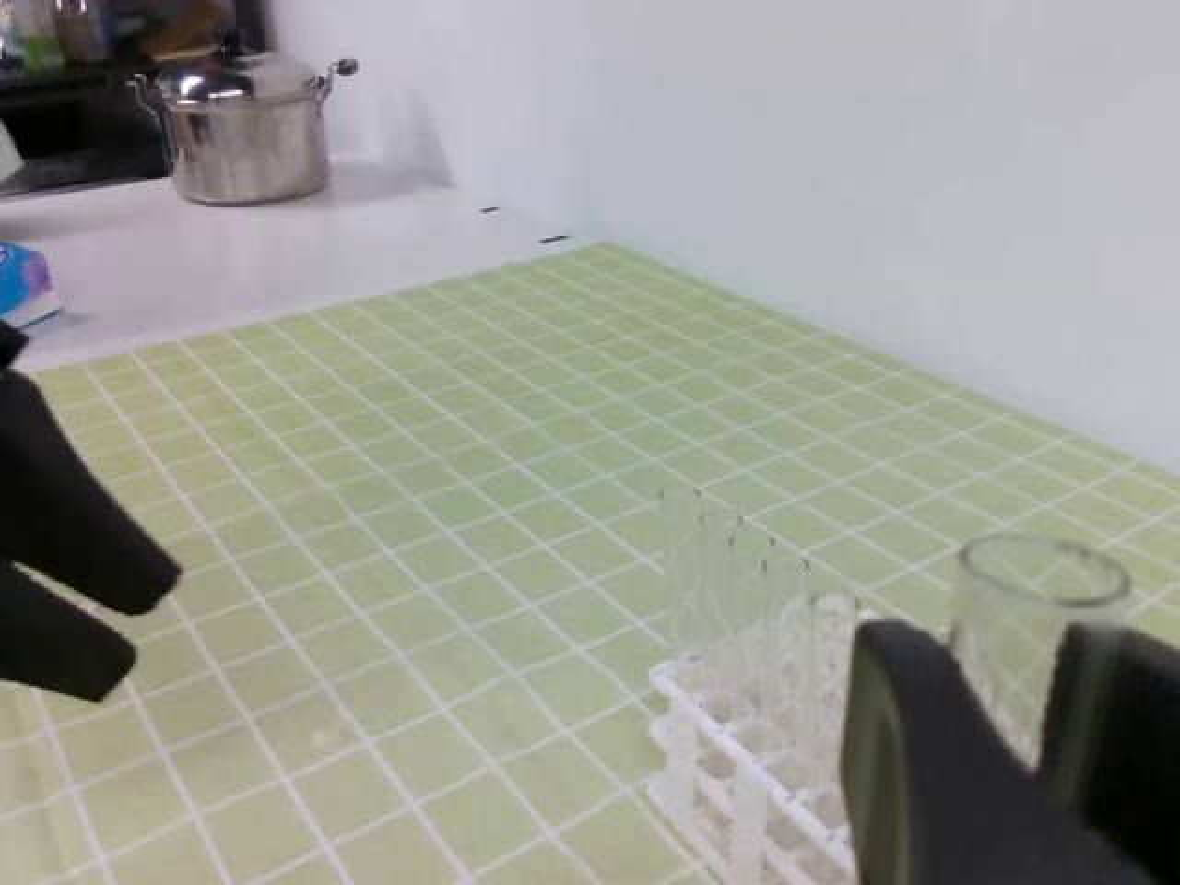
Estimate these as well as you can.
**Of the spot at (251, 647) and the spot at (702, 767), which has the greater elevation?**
the spot at (702, 767)

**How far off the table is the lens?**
about 0.353m

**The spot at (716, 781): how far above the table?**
about 0.039m

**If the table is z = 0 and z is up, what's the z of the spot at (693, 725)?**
about 0.058m

